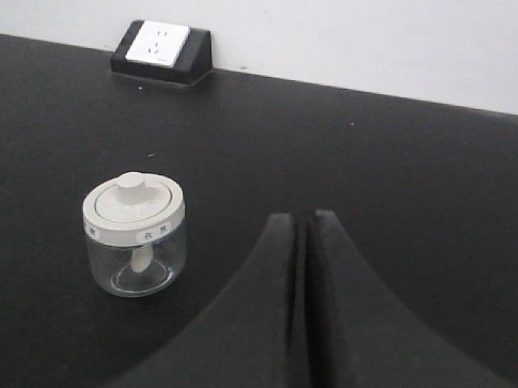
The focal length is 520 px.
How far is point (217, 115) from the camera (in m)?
0.76
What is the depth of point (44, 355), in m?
0.39
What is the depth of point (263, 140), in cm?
70.4
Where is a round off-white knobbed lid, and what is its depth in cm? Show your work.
Position in the image: (136, 208)
Opposite edges: (82, 209), (184, 209)
Apparent size = 184 − 82 = 102 px
Physical size ≈ 7.9 cm
Depth = focal length × physical size ÷ apparent size = 520 × 7.9 ÷ 102 = 40.3 cm
